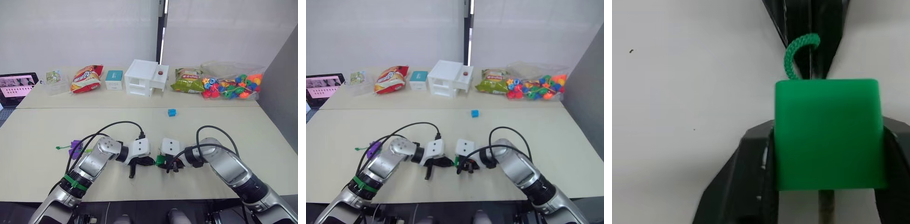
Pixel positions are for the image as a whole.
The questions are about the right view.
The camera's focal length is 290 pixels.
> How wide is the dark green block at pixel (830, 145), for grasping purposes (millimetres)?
28 millimetres
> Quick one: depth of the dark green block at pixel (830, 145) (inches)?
3.0 inches
